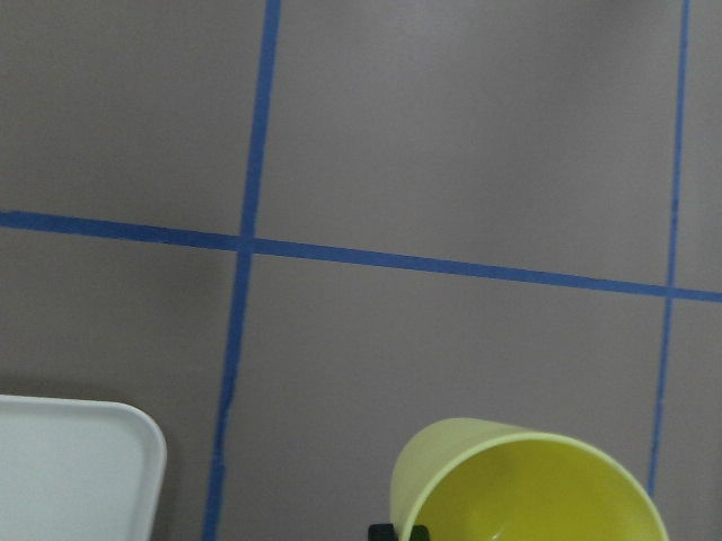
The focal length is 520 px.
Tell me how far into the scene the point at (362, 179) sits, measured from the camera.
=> It's 14.4 inches away.
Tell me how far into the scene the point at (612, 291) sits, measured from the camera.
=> It's 17.8 inches away.
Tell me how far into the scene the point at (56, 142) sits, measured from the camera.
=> It's 11.7 inches away.
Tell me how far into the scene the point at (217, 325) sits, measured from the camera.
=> It's 12.9 inches away.
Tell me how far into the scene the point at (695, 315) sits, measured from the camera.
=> It's 19.3 inches away.
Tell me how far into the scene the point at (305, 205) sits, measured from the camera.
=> It's 13.8 inches away.
